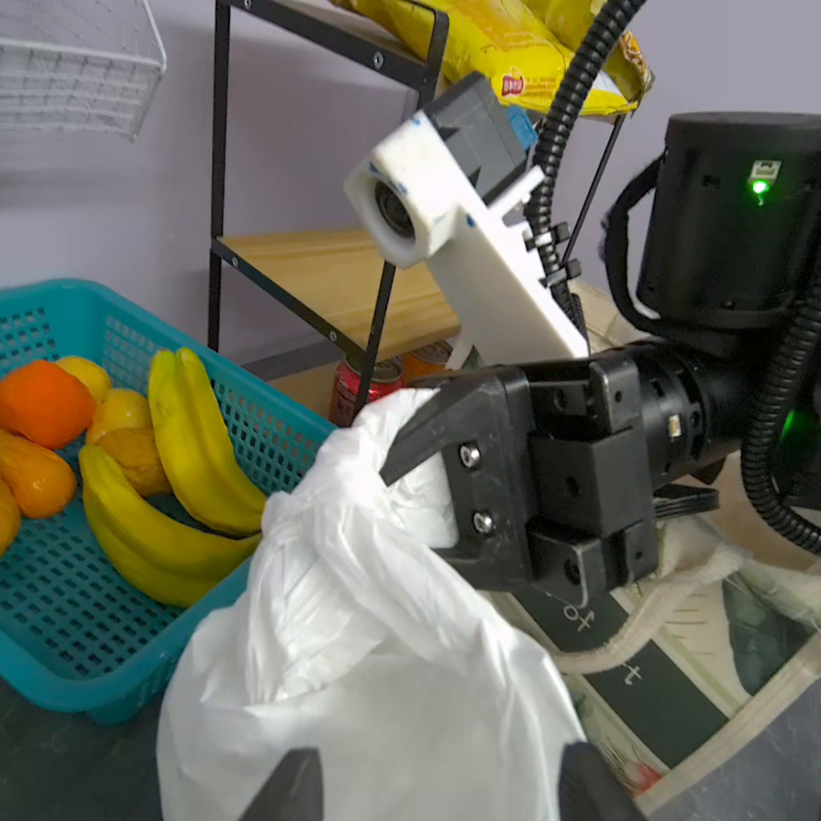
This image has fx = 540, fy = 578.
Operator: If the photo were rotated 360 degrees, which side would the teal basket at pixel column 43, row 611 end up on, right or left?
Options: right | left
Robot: left
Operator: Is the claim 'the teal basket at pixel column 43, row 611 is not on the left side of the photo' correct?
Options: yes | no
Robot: no
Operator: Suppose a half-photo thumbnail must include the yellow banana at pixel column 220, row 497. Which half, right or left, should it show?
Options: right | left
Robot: left
